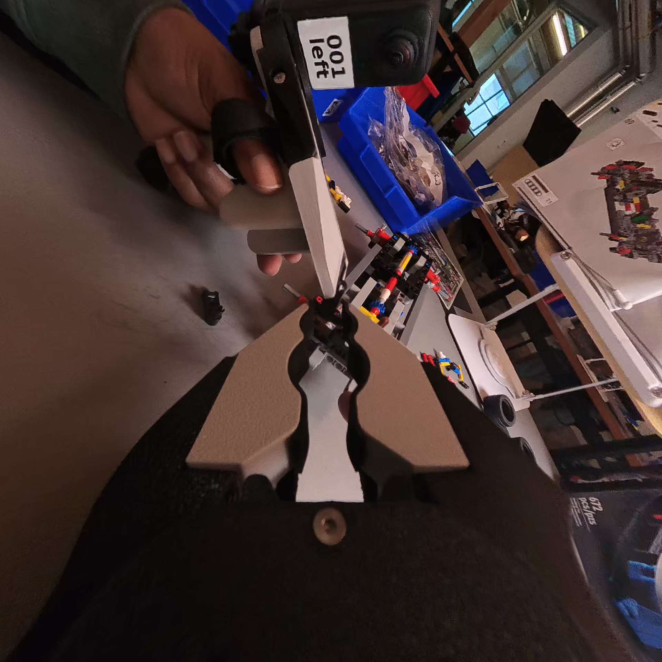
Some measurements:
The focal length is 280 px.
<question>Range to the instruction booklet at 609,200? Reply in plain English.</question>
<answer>The depth is 37.3 cm.</answer>
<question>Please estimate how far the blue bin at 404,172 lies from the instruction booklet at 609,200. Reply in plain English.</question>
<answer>About 27.4 cm.</answer>
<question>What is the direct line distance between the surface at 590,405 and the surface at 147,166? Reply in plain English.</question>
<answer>The distance is about 179.1 cm.</answer>
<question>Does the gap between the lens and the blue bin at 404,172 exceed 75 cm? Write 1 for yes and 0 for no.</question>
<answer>0</answer>
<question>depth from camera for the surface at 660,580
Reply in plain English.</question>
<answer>32.0 cm or so.</answer>
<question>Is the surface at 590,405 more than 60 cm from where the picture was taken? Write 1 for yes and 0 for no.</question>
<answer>1</answer>
